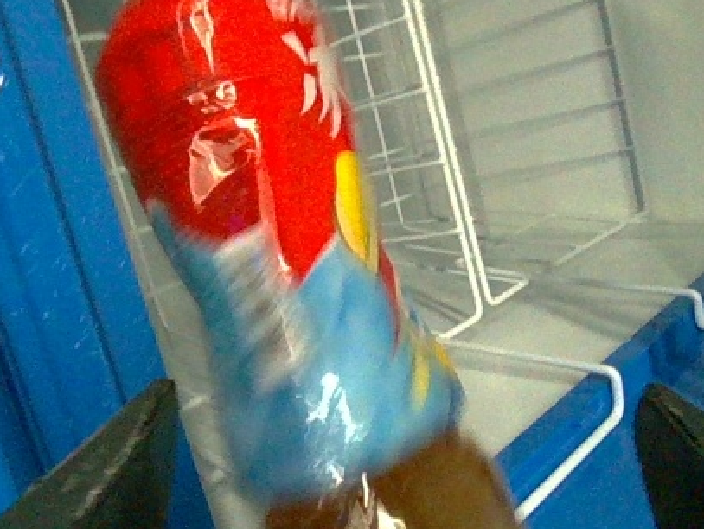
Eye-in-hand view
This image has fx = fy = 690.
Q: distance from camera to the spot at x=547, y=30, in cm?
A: 55.1 cm.
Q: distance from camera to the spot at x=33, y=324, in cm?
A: 14.3 cm.
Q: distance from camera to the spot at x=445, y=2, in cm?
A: 59.0 cm.
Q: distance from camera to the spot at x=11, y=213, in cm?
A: 14.1 cm.
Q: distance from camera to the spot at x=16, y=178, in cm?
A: 14.2 cm.
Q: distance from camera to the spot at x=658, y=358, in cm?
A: 35.9 cm.
